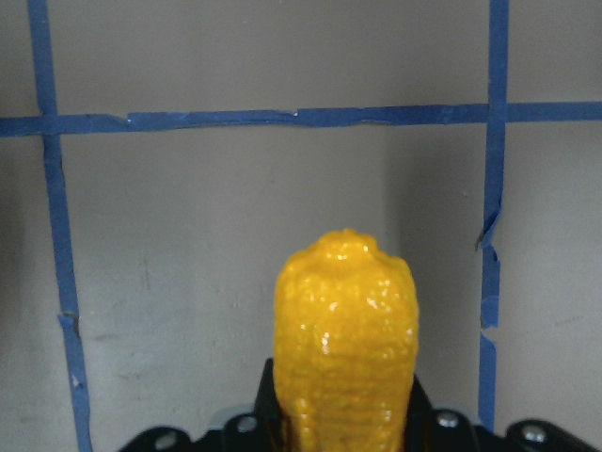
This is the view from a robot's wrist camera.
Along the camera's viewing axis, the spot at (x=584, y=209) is 24 cm out.
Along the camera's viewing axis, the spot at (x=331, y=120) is 23 cm out.
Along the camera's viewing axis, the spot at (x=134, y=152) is 23 cm out.
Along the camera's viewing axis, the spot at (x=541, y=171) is 23 cm out.
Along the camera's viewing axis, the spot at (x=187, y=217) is 24 cm out.
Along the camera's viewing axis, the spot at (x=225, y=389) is 25 cm out.
